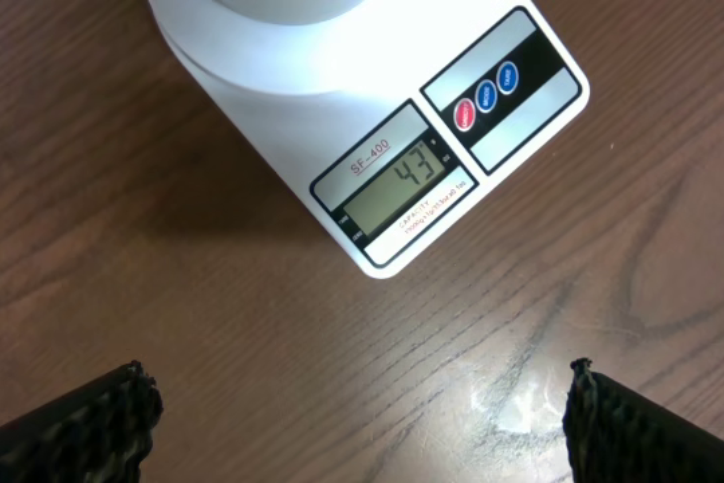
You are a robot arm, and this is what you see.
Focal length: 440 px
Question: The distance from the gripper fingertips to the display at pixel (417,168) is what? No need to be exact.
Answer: About 14 cm.

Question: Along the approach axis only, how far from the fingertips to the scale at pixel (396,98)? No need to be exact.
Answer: 15 cm more.

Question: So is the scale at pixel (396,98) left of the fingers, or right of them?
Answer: Right.

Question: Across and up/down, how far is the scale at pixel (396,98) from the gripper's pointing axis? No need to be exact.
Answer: It's 2 cm to the right and 4 cm up.

